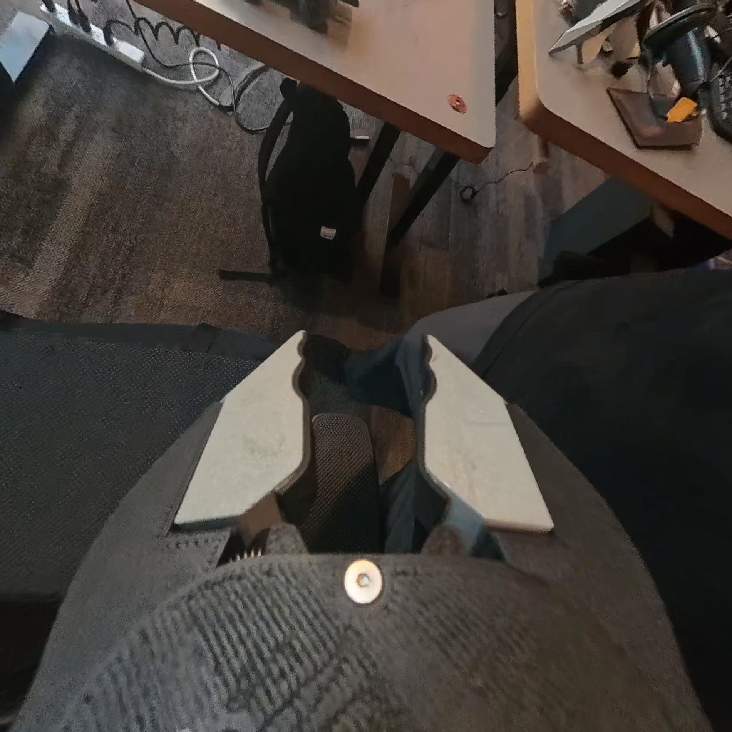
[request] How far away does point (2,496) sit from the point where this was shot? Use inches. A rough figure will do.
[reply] 13
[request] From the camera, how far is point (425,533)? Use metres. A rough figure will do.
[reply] 0.24
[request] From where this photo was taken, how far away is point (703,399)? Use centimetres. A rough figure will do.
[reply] 15
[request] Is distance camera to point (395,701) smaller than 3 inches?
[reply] Yes.
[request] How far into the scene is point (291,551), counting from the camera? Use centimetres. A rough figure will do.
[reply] 6
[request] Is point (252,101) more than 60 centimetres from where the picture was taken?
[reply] Yes.
